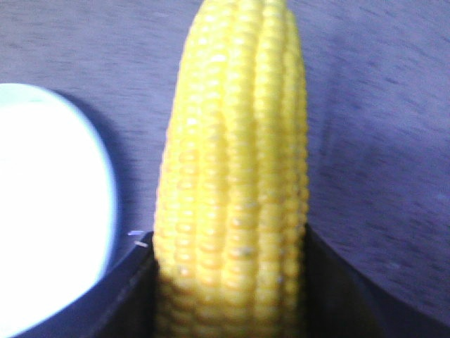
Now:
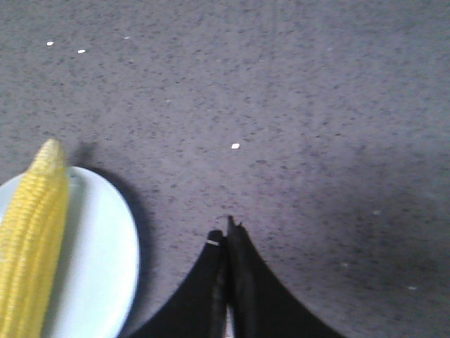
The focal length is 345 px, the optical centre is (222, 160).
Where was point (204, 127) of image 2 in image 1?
hidden
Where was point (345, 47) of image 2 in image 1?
out of view
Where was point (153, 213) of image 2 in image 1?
[135, 161]
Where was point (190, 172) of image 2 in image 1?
hidden
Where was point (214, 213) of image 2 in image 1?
hidden
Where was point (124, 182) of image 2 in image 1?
[99, 117]
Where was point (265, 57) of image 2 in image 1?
out of view
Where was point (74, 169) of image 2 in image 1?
[34, 93]
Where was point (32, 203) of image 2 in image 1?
out of view
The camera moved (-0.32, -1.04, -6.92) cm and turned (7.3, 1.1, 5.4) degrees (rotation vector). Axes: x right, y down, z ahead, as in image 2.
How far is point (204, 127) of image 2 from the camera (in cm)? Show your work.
Match in image 1: hidden, so can't triangulate
Depth ≈ 31.1 cm
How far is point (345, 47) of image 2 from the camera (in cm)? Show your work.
Match in image 1: out of view, so can't triangulate
Depth ≈ 30.3 cm
